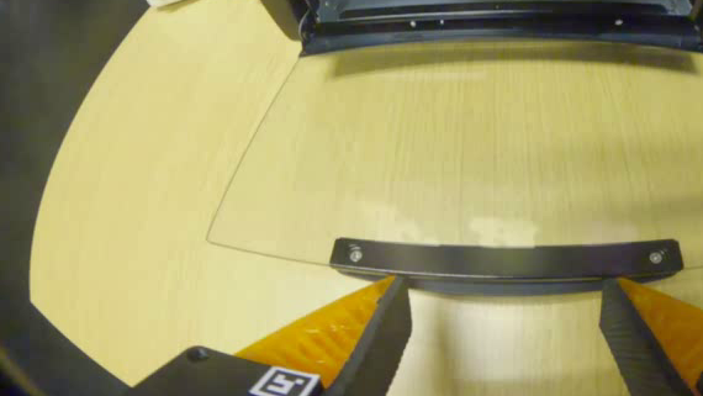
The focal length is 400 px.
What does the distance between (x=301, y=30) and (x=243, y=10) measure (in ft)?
0.544

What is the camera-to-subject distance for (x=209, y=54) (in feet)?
1.123

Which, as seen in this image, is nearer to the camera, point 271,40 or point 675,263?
point 675,263

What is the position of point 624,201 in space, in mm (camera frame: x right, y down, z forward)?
(130, 6, 164)

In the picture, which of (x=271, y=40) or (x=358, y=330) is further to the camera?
(x=271, y=40)

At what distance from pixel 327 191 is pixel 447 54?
0.128 m

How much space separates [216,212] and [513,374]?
194mm

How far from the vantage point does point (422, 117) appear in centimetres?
22.8

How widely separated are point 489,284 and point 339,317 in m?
0.078

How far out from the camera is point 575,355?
5.74 inches

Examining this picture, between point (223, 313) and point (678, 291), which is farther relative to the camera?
point (223, 313)

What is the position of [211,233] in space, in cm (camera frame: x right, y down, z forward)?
(-9.0, 2.8, 24.4)

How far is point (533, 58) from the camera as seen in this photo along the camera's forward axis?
0.221 metres

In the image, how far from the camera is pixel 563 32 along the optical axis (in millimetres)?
194

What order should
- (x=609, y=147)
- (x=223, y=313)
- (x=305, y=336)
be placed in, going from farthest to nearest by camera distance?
(x=223, y=313) > (x=609, y=147) > (x=305, y=336)

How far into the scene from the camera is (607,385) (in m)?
0.134

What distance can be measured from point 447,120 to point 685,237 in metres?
0.149

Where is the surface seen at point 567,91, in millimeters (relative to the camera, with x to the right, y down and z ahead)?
(124, -70, 202)

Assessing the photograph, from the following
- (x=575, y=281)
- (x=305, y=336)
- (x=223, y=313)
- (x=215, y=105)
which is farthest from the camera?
(x=215, y=105)

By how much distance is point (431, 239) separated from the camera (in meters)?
0.194

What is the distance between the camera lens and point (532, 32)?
0.664ft

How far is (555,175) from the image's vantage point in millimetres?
184

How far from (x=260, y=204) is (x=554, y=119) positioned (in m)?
0.180
